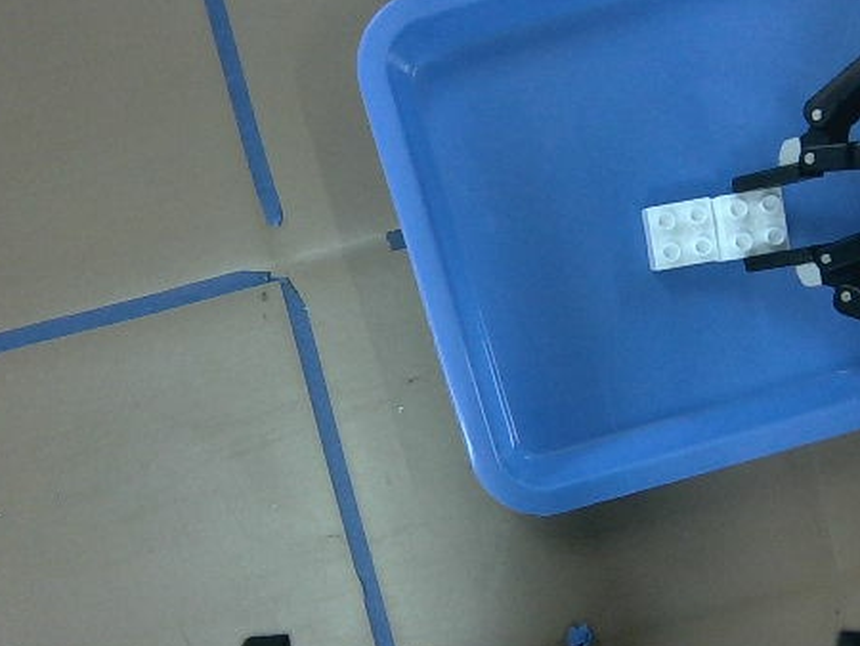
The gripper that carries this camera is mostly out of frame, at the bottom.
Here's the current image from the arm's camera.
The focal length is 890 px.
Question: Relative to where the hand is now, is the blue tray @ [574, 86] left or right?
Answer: right

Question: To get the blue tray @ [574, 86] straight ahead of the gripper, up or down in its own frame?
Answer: up

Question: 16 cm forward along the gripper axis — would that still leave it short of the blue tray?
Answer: yes

